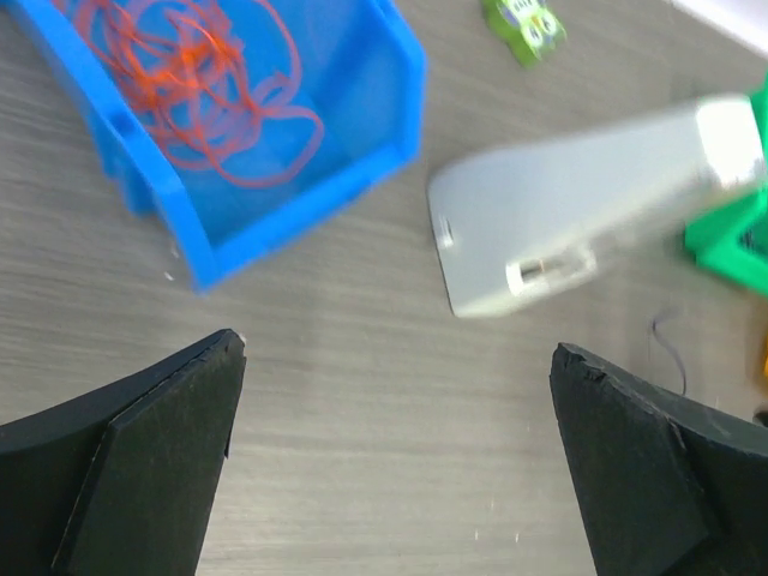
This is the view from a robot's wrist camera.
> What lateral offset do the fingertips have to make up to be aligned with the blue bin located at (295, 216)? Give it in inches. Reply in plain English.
From here, 2.2 in to the left.
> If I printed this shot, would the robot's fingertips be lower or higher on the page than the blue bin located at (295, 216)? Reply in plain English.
In the shot, the robot's fingertips appear lower than the blue bin located at (295, 216).
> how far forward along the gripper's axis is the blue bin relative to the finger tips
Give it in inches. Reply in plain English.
5.1 in more.
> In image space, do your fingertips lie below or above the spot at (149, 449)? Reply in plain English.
In the image, the fingertips are above the spot at (149, 449).
